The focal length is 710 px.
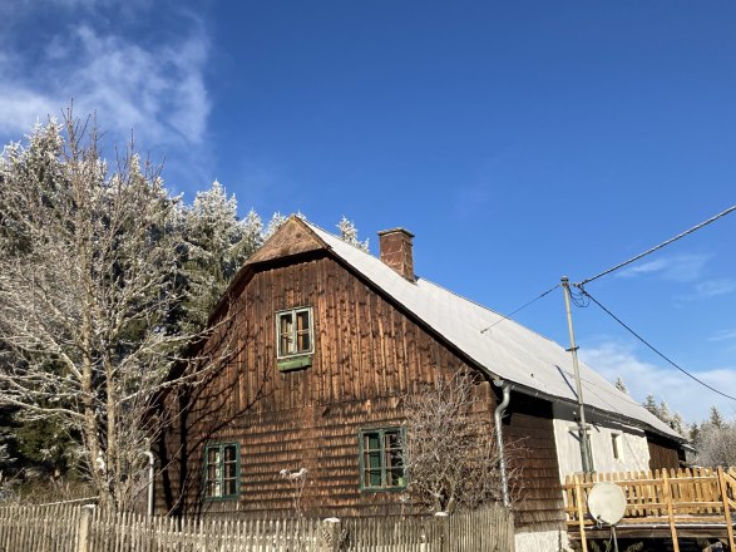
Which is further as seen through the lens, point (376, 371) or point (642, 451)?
point (642, 451)

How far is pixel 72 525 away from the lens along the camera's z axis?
11618 mm

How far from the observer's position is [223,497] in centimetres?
1897

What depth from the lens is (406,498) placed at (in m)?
16.1

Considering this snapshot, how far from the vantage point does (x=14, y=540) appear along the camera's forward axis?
12.2 m

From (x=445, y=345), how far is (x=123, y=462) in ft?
26.3

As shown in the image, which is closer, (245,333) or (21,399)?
(245,333)

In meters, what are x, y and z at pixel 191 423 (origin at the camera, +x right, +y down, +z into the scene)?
(-5.11, 4.26, 20.40)

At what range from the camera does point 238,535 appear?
33.6ft

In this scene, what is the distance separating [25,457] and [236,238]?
22.3m

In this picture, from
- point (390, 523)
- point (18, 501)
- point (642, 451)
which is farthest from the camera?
point (642, 451)

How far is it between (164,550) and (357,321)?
8.53m

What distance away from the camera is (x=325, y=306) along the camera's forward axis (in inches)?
751

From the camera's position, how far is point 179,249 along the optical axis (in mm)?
44072

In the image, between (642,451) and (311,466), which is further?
(642,451)

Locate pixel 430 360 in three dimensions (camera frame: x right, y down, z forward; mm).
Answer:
(1502, 2031, 16944)

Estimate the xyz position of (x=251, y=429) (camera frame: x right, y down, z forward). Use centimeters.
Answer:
(-317, 418, 1919)

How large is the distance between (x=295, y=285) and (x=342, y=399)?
3.69 meters

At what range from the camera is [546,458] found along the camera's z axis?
17.7 metres

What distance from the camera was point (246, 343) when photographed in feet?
65.9

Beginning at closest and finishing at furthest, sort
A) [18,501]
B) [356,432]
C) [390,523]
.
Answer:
[390,523] < [18,501] < [356,432]

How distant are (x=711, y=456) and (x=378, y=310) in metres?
57.1

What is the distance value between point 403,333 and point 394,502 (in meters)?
4.02
